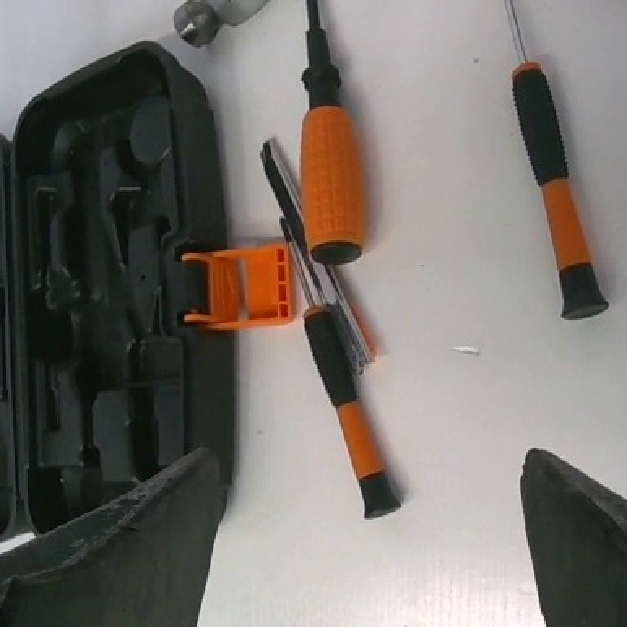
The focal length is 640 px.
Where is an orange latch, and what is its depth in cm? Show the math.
Location: (250, 280)
Edge pixels: (233, 249), (241, 329)
Size in pixels = √((241 - 233)² + (329 - 249)²) = 80 px
Real size ≈ 3.8 cm
Distance = focal length · real size / size in pixels = 640 · 3.8 / 80 = 30.4 cm
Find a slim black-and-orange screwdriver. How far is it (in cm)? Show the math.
Location: (536, 106)
Edge pixels: (529, 58), (587, 317)
Size in pixels = √((587 - 529)² + (317 - 58)²) = 265 px
Real size ≈ 9.7 cm
Distance = focal length · real size / size in pixels = 640 · 9.7 / 265 = 23.4 cm
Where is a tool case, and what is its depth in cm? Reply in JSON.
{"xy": [59, 382], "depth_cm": 34.6}
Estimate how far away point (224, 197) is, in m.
0.320
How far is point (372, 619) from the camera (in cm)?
27.4
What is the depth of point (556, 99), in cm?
23.1
